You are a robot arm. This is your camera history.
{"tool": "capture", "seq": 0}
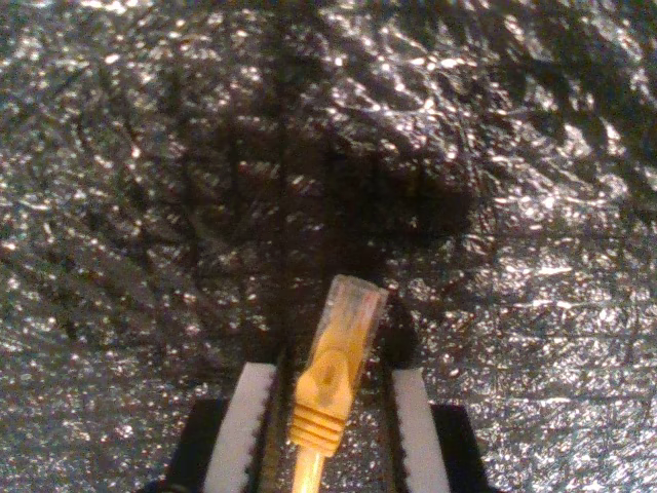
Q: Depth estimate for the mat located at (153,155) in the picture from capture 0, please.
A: Roughly 119 millimeters
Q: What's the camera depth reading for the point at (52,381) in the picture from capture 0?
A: Roughly 137 millimeters
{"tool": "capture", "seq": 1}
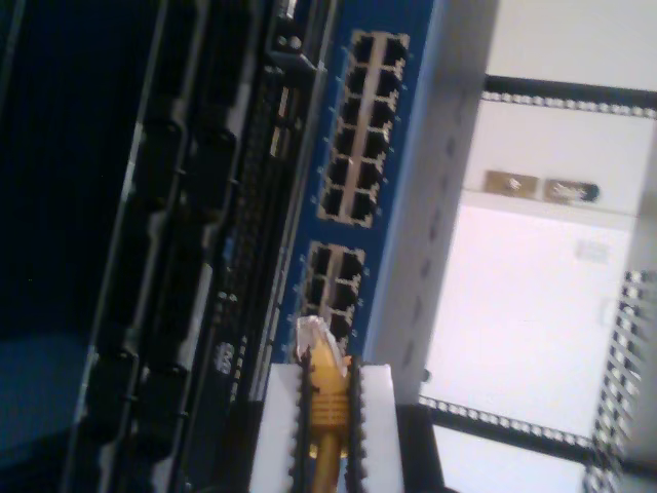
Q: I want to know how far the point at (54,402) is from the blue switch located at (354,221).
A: Roughly 307 millimeters
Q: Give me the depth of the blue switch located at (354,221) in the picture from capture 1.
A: Roughly 283 millimeters
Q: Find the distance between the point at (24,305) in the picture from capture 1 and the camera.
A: Roughly 414 millimeters
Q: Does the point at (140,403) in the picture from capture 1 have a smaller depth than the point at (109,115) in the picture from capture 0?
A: No
